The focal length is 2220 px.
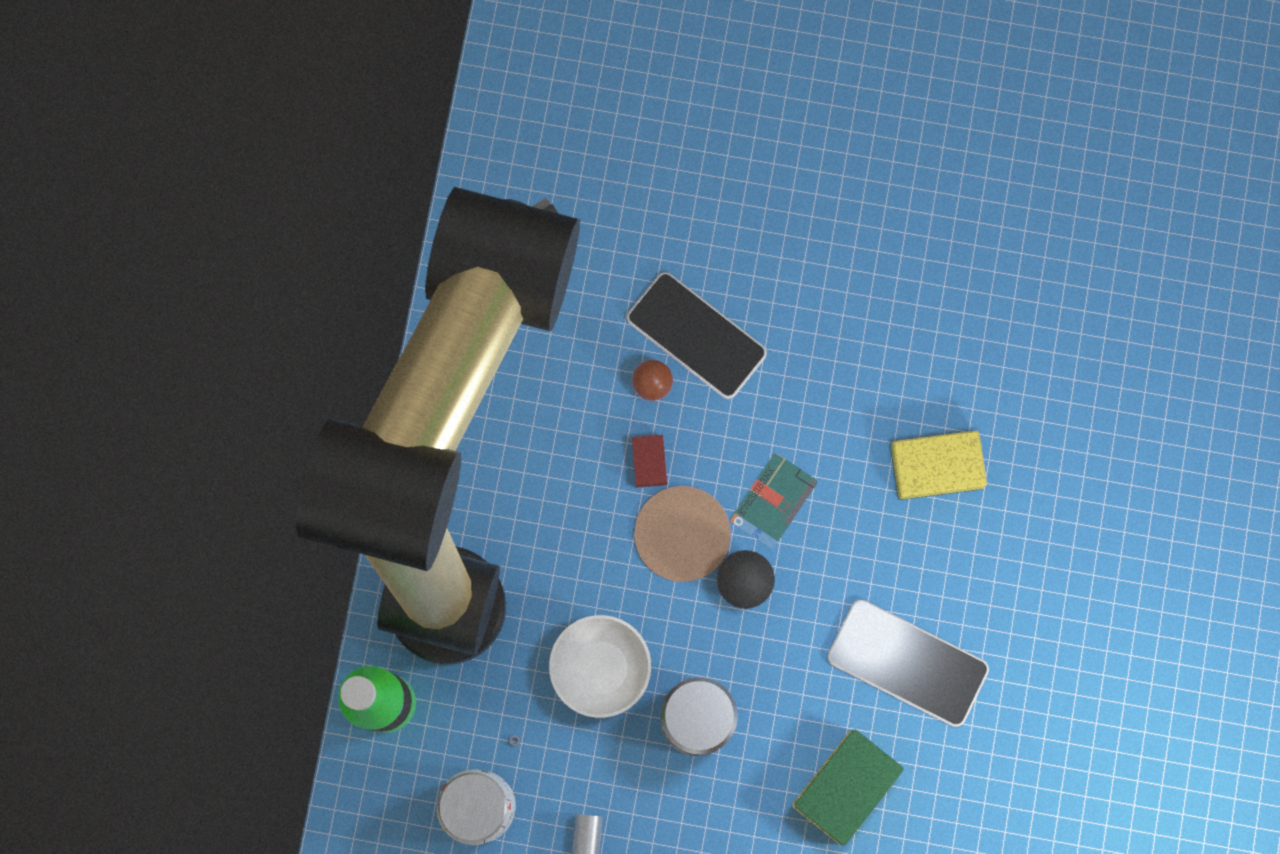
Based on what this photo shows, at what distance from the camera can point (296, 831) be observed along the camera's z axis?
2857mm

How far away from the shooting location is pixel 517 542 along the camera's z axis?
2.282 meters

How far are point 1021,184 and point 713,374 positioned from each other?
1.266 ft

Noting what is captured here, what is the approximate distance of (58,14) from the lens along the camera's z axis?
9.966 ft

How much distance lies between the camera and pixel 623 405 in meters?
2.305

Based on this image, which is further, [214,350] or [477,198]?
[214,350]

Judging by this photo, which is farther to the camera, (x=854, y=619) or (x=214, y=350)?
(x=214, y=350)

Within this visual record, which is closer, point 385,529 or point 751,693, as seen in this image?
point 385,529

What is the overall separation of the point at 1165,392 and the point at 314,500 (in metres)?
1.064

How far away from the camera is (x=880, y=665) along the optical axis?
7.389ft

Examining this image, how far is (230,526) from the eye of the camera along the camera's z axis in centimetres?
292.2

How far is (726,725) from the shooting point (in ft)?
7.027

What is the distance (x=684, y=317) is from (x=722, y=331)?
0.042 m

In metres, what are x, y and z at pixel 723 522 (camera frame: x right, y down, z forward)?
(0.086, 0.098, 2.281)

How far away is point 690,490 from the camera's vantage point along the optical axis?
90.01 inches

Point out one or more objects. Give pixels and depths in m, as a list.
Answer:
- ball (745,579): 2.216 m
- phone (696,335): 2.309 m

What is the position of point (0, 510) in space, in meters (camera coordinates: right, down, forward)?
(-0.843, 0.110, 2.926)

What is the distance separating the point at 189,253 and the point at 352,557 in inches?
18.47
